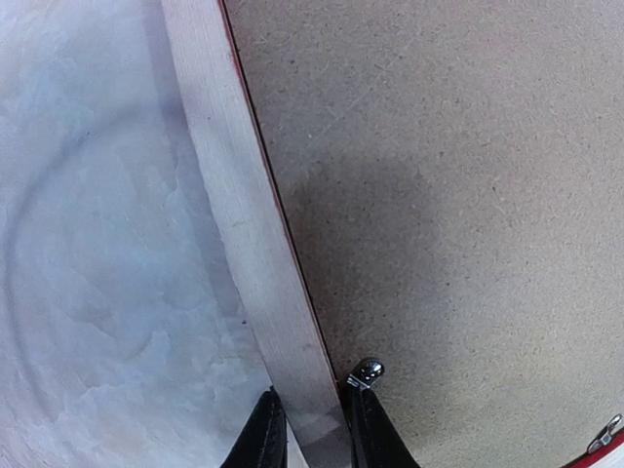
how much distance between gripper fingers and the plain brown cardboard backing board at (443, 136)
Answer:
Roughly 8.4 centimeters
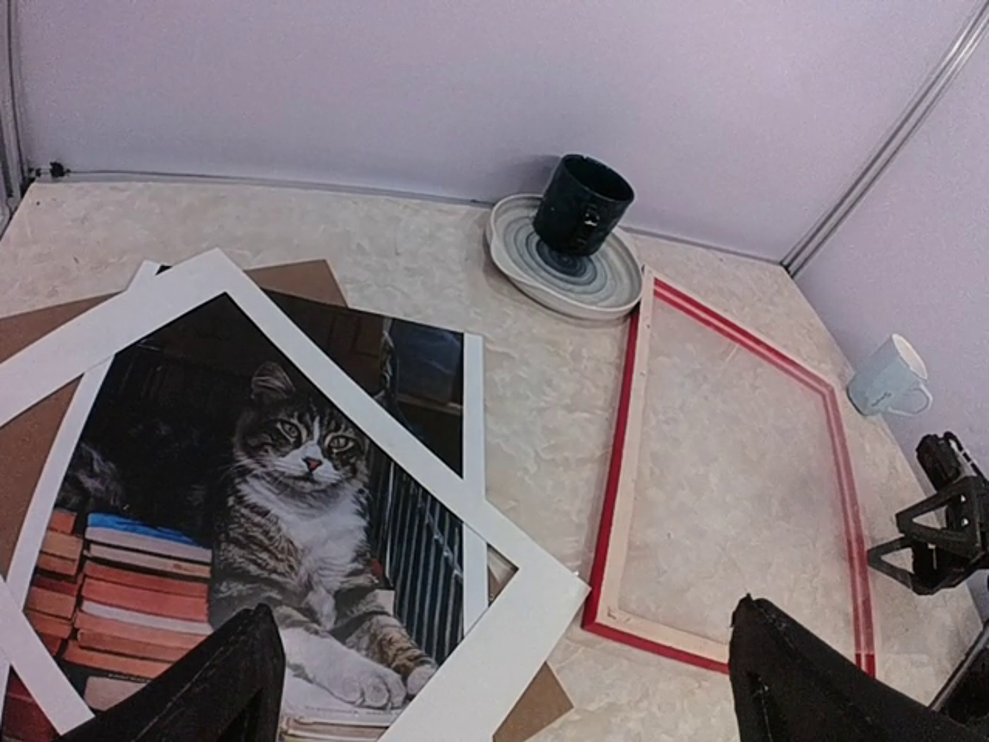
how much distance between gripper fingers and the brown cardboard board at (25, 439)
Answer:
Roughly 35.1 centimeters
